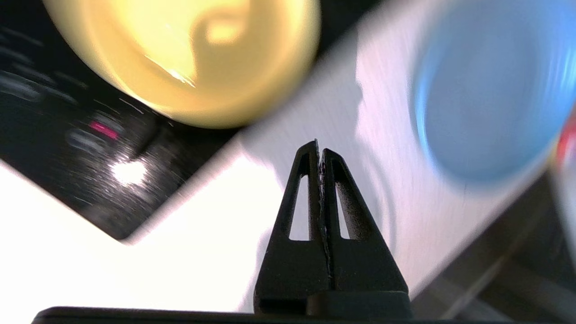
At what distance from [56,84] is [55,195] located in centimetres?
7.8

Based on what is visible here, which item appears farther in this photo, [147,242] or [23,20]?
[147,242]

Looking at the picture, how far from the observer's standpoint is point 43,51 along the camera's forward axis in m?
0.181

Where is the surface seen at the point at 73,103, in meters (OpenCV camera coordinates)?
(-0.145, -0.041, 0.193)

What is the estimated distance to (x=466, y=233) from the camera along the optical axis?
359 millimetres

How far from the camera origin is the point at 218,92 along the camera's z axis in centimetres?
21.5

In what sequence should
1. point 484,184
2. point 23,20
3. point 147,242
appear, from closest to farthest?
1. point 23,20
2. point 147,242
3. point 484,184

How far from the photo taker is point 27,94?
18.4cm

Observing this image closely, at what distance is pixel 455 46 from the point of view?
28.3cm

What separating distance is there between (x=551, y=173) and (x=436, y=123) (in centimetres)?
23.8

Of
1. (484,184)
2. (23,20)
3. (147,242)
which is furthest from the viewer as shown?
(484,184)

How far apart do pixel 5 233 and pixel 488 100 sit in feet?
1.459

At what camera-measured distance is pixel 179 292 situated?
254mm

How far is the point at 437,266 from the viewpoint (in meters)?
0.359

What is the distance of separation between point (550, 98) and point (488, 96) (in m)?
0.083

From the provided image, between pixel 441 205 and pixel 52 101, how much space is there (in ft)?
1.223

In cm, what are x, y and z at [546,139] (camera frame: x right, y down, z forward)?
(29.2, -2.8, 32.6)

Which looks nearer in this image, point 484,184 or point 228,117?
point 228,117

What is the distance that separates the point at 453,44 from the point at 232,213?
266 millimetres

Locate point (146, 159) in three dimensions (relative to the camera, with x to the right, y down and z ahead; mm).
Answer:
(-108, -4, 218)

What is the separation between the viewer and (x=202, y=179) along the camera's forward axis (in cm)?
23.7

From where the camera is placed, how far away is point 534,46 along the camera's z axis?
1.036 ft

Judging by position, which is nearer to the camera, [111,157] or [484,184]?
[111,157]
